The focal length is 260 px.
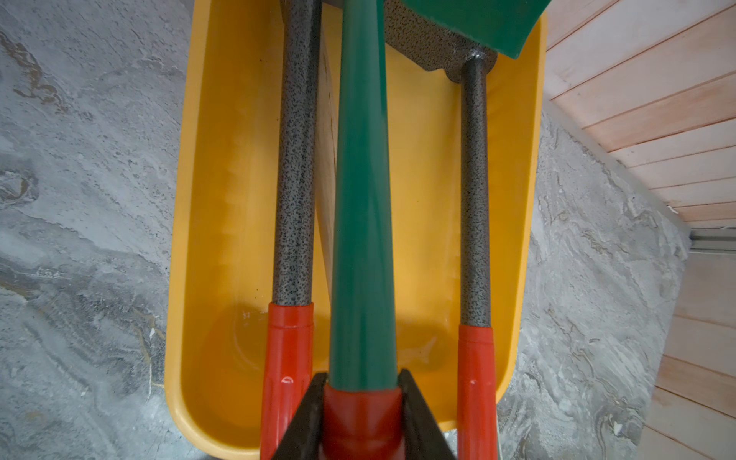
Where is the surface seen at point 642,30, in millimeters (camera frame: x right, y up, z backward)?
(261, 178, -238)

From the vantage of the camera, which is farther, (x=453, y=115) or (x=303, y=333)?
(x=453, y=115)

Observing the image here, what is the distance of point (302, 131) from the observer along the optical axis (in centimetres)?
14.4

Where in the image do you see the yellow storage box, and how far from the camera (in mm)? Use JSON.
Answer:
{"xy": [175, 278], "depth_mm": 133}

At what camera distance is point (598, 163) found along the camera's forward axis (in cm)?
34.4

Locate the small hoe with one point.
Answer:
[363,200]

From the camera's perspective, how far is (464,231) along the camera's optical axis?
202mm

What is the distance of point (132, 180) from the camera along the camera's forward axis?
186 millimetres

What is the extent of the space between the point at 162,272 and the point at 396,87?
24.4 centimetres

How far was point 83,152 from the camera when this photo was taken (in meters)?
0.177

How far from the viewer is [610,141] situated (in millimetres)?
364

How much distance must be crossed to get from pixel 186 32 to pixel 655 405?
81.6 cm

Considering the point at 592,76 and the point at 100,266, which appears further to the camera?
the point at 592,76

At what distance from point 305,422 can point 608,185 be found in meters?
0.469

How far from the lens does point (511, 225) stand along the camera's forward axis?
213mm

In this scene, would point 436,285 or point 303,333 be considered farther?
point 436,285

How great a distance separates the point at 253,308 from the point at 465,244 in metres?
0.175

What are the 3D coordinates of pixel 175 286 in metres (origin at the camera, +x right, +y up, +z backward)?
(-0.096, -0.025, -0.133)

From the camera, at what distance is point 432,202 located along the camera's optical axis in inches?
10.17
